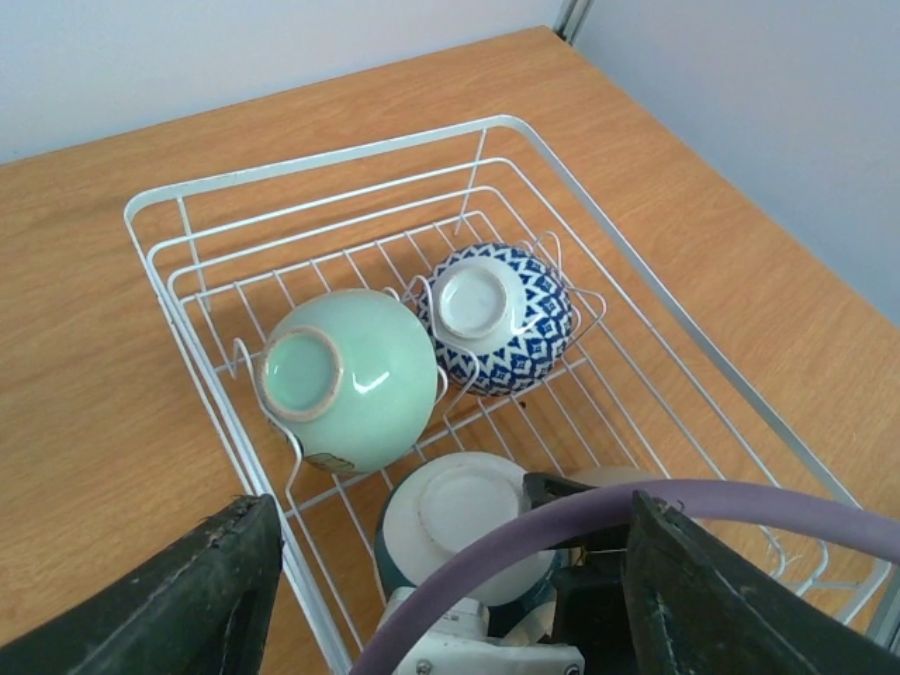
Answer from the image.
Name the horizontal direction in the image that the glossy mint bowl at <348, 366> should be moved to align with the gripper.
Answer:
right
In the frame, are the jaws right or left of the blue patterned bowl at <501, 303>?
Answer:
left
